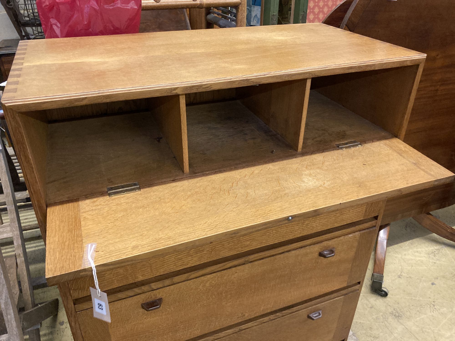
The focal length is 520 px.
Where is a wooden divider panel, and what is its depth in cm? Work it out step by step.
Location: (173, 125)
Endpoints: (164, 96), (186, 171)
Apparent size = √((186 - 164)² + (171 - 96)²) = 78 px
Physical size ≈ 15.4 cm
Distance from the camera = focal length · physical size / apparent size = 520 · 15.4 / 78 = 102.7 cm
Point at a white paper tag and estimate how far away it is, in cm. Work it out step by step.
Location: (100, 305)
Endpoints: (90, 286), (106, 321)
Apparent size = √((106 - 90)² + (321 - 286)²) = 38 px
Physical size ≈ 6.6 cm
Distance from the camera = focal length · physical size / apparent size = 520 · 6.6 / 38 = 90.3 cm
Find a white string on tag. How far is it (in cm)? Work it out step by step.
Location: (92, 263)
Endpoints: (89, 244), (98, 296)
Apparent size = √((98 - 89)² + (296 - 244)²) = 53 px
Physical size ≈ 8.6 cm
Distance from the camera = focal length · physical size / apparent size = 520 · 8.6 / 53 = 84.4 cm
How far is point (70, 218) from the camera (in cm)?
89.6
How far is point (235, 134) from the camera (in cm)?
117.1
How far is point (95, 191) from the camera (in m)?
0.961
